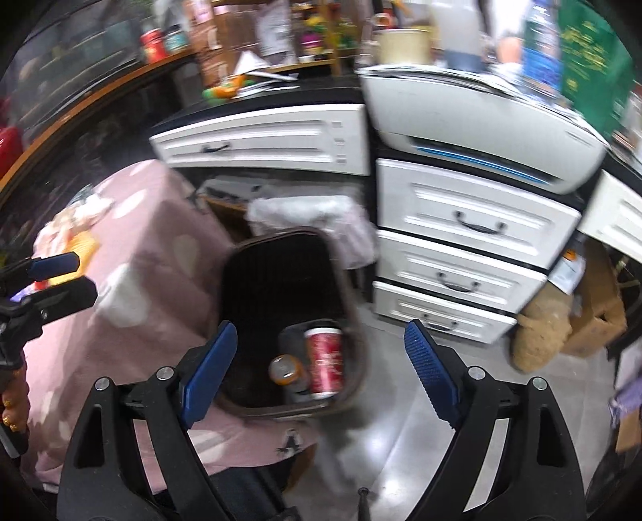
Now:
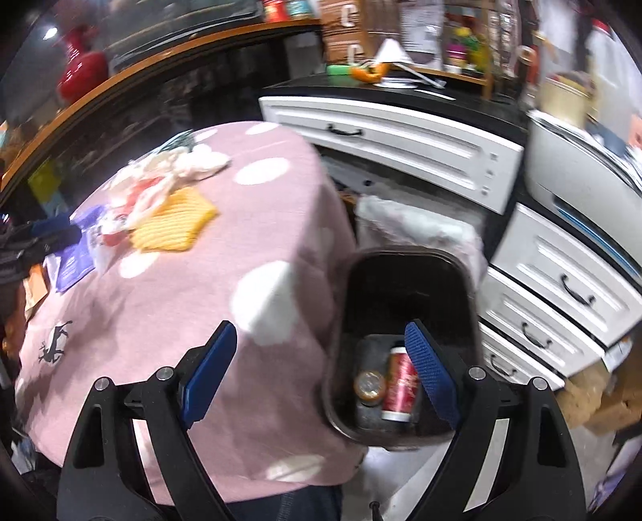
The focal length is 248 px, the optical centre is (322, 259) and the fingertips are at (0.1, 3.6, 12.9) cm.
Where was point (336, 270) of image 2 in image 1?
[212, 270]
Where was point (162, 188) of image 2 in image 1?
[62, 237]
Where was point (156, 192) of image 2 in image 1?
[59, 241]
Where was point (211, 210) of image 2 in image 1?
[95, 243]
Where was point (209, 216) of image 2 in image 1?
[94, 248]
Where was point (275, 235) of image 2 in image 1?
[124, 248]
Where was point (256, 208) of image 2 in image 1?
[120, 233]
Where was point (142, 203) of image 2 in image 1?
[52, 251]
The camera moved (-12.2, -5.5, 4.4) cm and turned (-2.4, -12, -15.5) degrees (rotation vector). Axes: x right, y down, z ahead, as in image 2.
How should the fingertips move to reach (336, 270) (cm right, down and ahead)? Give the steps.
In image 1: (212, 270)
Lens distortion: too large to triangulate
Depth ≈ 38.6 cm
Right of the camera = (x - centre x) * depth / focal length = (336 - 322) * 38.6 / 248 = 2.2 cm
Down from the camera = (y - centre y) * depth / focal length = (270 - 259) * 38.6 / 248 = 1.7 cm
Offset = (right, down, depth) - fingertips = (2.2, 1.7, 38.6) - (0.1, 3.6, 12.9) = (2.1, -1.9, 25.7) cm
Is that point where the fingertips would close? no
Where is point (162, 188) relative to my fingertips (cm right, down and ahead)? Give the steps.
In image 1: (62, 237)
Lens distortion: too large to triangulate
Depth ≈ 22.1 cm
Right of the camera ≈ -17.4 cm
Down from the camera ≈ -7.7 cm
Offset = (right, down, depth) - fingertips = (-17.4, -7.7, 22.1) - (0.1, 3.6, 12.9) = (-17.5, -11.3, 9.2) cm
Is that point where the fingertips would close? no
